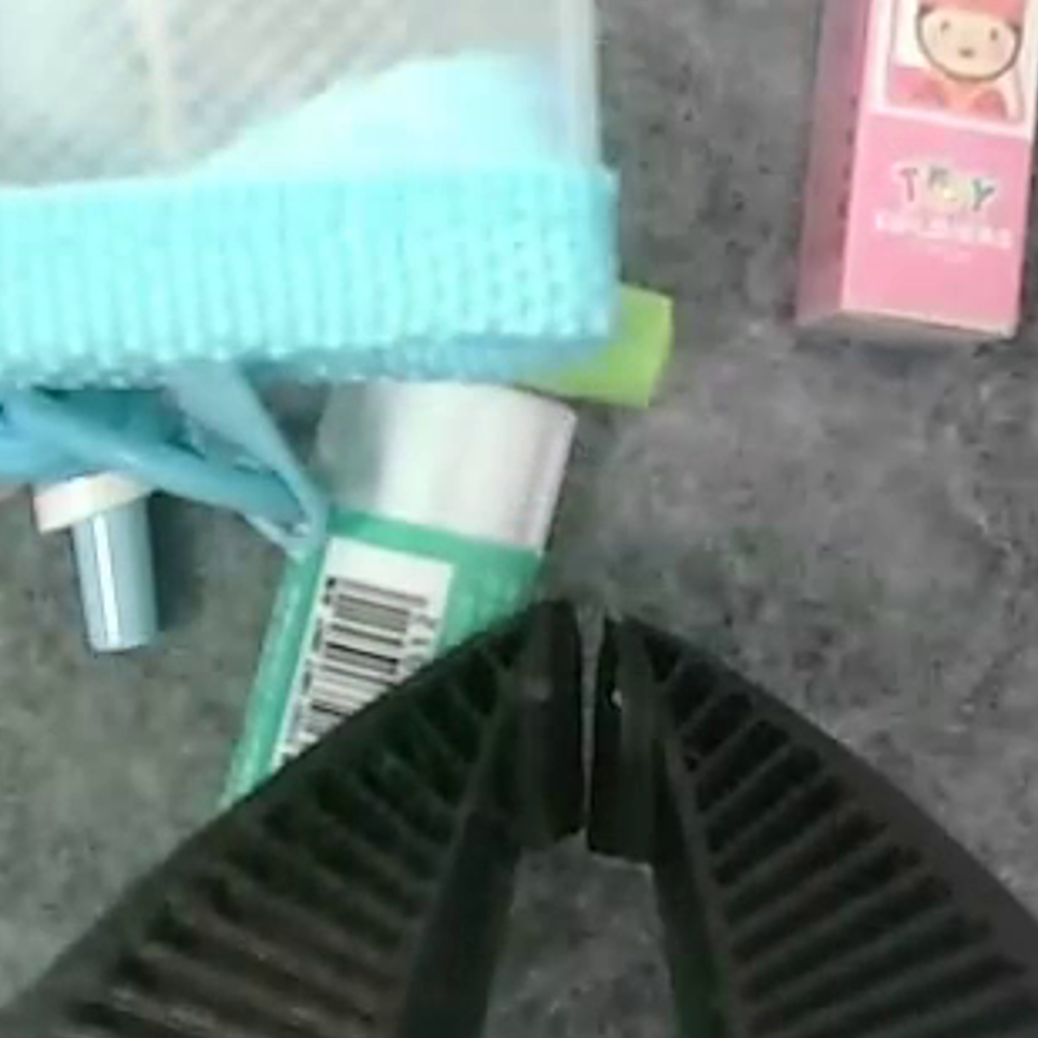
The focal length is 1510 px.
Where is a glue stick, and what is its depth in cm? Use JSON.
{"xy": [441, 475], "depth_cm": 12.3}
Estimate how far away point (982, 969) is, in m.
0.09
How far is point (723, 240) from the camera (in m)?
0.14
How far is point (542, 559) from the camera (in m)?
0.14
